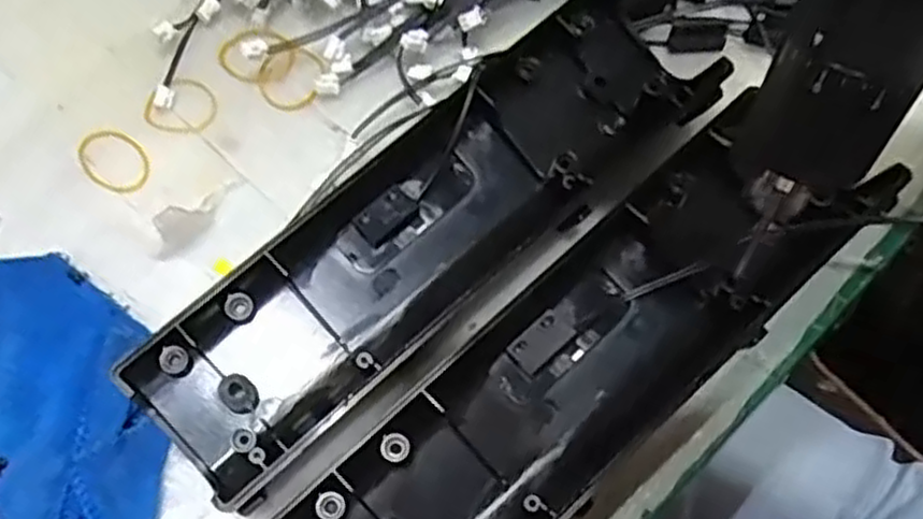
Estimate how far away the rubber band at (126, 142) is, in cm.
33.4
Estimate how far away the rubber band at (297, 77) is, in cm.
34.3
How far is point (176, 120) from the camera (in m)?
0.34
